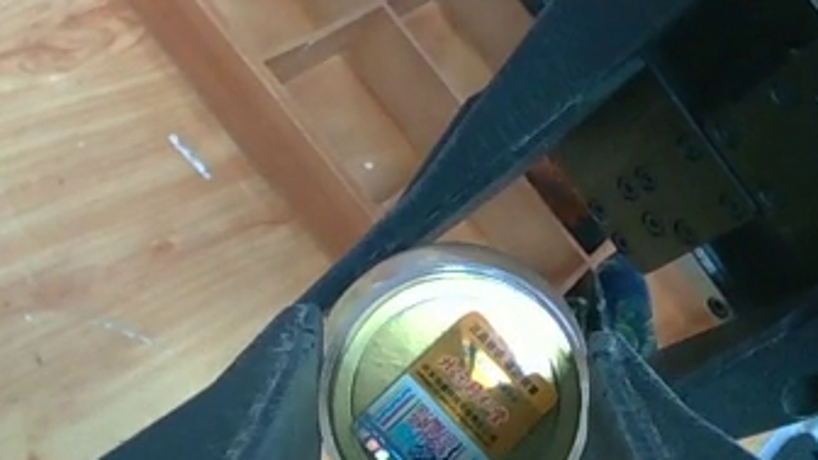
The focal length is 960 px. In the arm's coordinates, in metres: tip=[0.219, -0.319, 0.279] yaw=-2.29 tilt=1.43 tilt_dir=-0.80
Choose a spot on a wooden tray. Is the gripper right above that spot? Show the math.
Wooden tray: pixel (334, 76)
Where the gripper would land: (460, 348)
Error right in the picture ≈ 0.067 m, ignoring height (the point only appears left of the landing spot because of the viewpoint)
Error up in the picture ≈ 0.259 m
Picture right, in the arm's axes = (cos(yaw), sin(yaw)) = (cos(-2.29), sin(-2.29)) = (-0.659, -0.752)
Picture up, in the arm's axes = (-sin(yaw), cos(yaw)) = (0.752, -0.659)
Move = error right × picture right + error up × picture up = 0.067 × (-0.659, -0.752) + 0.259 × (0.752, -0.659) = (0.151, -0.221) m
Goal = tip + move = (0.219, -0.319) + (0.151, -0.221) = (0.370, -0.540) m
Length of the move = √(0.151² + (-0.221)²) = 0.268 m
Lined up (within 0.02 m)? 0.268 ≥ 0.02, so no
